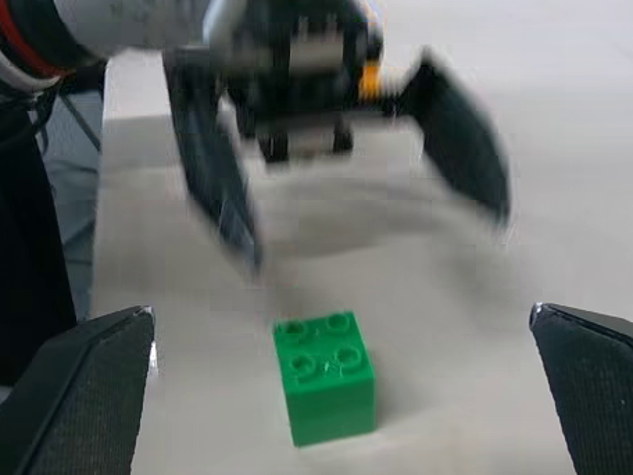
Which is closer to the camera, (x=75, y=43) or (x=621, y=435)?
(x=621, y=435)

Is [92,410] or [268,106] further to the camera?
[268,106]

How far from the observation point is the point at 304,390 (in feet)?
0.566

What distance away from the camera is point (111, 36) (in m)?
0.240

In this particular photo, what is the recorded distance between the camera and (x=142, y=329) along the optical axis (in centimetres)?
8.9

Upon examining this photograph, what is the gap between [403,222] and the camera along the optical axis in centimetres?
28.2

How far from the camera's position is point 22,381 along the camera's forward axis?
0.220 feet

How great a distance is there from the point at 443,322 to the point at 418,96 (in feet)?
0.326

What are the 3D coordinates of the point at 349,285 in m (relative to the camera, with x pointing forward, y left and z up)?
(0.253, -0.015, -0.022)

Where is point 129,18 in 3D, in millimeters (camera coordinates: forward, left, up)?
(230, 78, 91)

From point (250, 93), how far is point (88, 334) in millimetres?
161

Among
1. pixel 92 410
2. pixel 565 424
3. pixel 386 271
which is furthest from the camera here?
pixel 386 271

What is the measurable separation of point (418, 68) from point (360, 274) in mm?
94

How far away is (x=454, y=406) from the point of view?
20.8cm

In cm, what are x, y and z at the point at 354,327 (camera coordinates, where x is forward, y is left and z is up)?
(19.2, -1.3, -3.1)

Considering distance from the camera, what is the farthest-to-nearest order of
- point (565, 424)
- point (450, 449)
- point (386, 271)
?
point (386, 271), point (450, 449), point (565, 424)

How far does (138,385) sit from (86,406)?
0.059 ft

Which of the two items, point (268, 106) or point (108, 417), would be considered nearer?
point (108, 417)

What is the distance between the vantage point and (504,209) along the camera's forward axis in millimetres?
209

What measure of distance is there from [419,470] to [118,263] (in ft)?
0.583

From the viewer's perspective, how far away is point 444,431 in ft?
0.657

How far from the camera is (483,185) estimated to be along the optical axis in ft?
0.704

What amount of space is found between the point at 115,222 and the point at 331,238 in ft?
0.403
